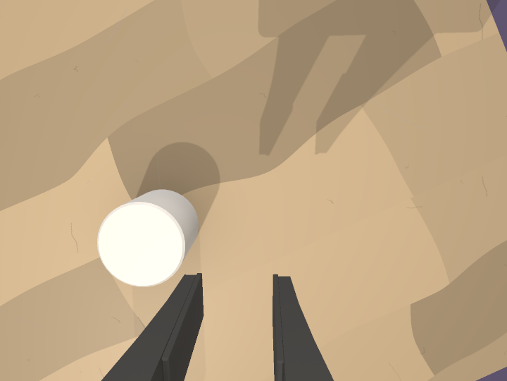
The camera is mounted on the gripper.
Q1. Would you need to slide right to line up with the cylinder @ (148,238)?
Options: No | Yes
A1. No

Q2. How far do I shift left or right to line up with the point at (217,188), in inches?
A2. left: 0.7 inches

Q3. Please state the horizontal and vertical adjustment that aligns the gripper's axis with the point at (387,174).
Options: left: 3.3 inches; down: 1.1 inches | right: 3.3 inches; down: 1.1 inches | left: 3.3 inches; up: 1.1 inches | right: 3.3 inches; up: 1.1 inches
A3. right: 3.3 inches; up: 1.1 inches

